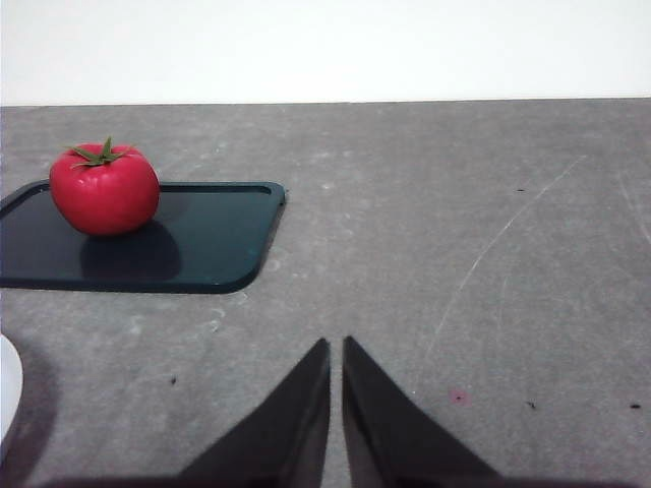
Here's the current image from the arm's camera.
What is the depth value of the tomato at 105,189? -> 13.8 in.
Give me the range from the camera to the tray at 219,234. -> Around 15.2 in.
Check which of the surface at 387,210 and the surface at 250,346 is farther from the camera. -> The surface at 387,210, I'd say.
